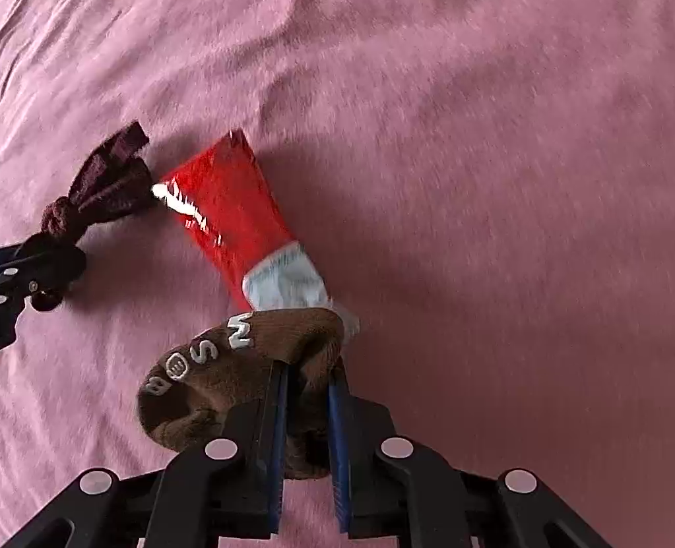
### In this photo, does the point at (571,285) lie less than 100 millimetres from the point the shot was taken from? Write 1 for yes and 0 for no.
0

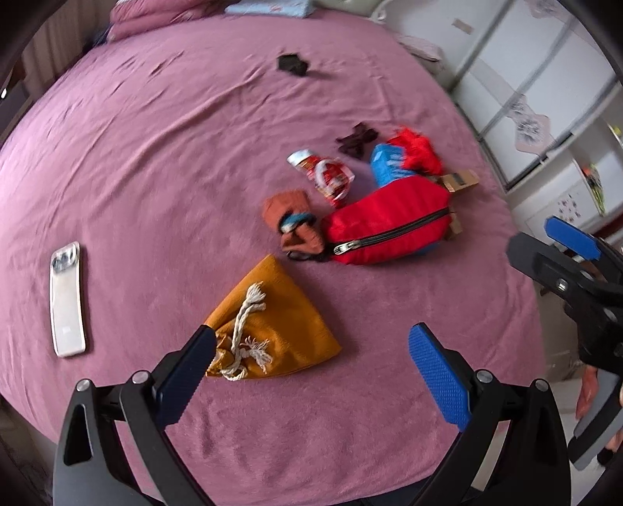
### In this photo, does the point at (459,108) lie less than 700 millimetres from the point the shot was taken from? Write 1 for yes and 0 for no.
0

